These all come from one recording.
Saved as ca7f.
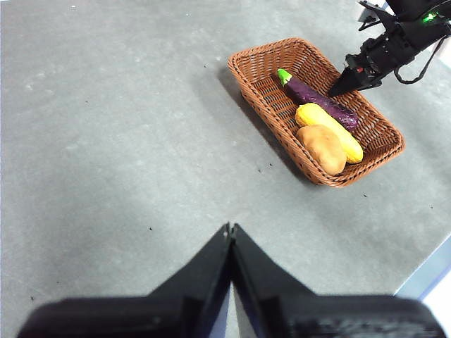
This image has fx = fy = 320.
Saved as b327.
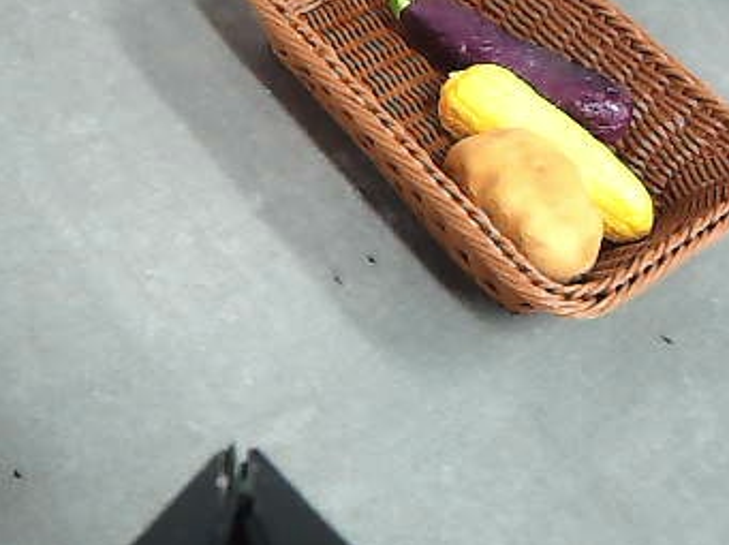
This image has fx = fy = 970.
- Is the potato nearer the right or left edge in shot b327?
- Right
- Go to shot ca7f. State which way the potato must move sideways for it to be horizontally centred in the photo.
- Left
